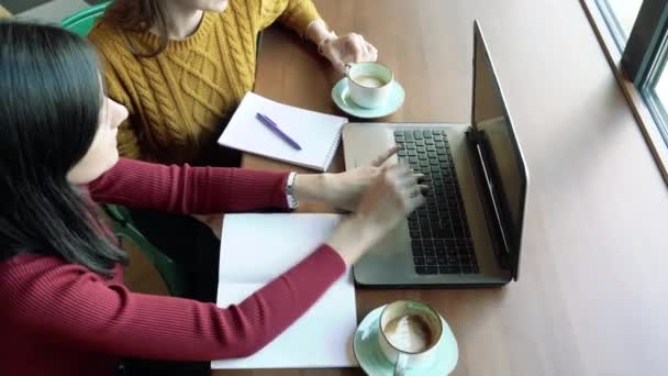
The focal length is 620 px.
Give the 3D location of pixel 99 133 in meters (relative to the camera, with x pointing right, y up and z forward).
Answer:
(-0.30, 0.07, 0.79)

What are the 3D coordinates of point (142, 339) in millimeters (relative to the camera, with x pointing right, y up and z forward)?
(-241, -190, 774)

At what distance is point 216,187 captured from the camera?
1031 mm

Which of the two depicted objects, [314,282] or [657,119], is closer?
[314,282]

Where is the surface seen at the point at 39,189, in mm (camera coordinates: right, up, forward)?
(-352, -2, 735)

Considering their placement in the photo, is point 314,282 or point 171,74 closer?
point 314,282

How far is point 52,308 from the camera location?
2.43ft

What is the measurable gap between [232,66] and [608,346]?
828 mm

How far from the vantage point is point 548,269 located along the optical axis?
0.91 m

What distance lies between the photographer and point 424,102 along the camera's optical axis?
1194 millimetres

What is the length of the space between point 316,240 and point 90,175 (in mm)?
337

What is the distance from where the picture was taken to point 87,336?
29.9 inches

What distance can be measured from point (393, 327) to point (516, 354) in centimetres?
17

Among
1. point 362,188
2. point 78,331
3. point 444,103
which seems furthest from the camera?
point 444,103

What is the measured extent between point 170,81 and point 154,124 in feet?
0.28

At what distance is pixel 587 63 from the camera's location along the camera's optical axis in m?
1.28

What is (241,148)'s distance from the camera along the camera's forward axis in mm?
1080

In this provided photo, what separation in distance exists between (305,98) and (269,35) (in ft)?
0.80

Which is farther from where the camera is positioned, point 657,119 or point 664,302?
point 657,119

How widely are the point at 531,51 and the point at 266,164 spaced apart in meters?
0.64

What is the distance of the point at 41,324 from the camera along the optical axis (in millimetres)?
748

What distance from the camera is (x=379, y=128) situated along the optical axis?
1135 millimetres

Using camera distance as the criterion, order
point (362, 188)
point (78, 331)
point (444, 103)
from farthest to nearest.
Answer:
point (444, 103) → point (362, 188) → point (78, 331)
